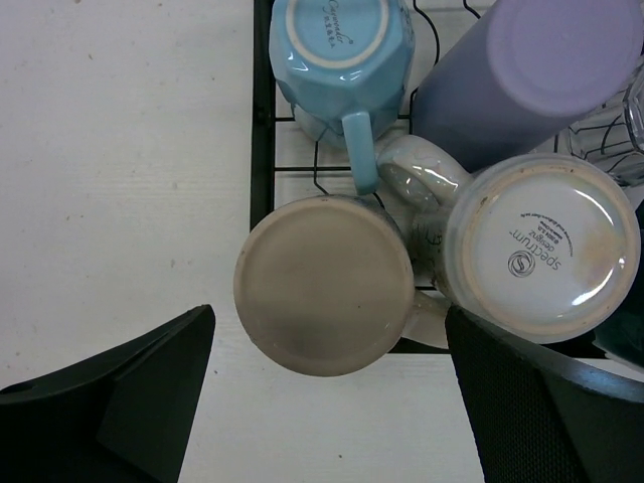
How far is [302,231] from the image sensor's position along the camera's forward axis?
0.16 meters

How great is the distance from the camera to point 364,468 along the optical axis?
0.34 metres

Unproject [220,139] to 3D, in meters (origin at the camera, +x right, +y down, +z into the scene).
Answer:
(-0.089, -0.089, 0.323)

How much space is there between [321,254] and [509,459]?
93 millimetres

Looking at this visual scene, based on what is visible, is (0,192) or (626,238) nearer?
(626,238)

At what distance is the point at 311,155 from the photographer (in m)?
0.32

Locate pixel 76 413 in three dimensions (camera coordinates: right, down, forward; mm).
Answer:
(-46, 30, 71)

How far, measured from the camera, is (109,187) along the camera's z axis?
1.094ft

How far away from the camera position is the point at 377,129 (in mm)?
244

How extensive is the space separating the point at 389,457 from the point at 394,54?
312mm

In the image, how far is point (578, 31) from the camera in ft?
0.51

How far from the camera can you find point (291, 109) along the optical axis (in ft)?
1.00

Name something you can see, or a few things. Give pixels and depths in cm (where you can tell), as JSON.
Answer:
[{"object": "white mug", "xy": [538, 261], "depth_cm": 17.6}, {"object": "clear glass", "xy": [633, 111]}, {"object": "light blue cup", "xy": [342, 40], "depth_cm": 17.9}, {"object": "lavender cup", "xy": [543, 70], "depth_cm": 15.6}, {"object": "beige mug", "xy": [323, 284], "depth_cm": 16.0}]

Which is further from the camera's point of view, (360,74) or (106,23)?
(106,23)

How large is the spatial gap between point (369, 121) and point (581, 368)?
0.529 ft

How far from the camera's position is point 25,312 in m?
0.35

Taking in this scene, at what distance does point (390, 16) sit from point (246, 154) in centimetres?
17.7

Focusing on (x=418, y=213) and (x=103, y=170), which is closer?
(x=418, y=213)
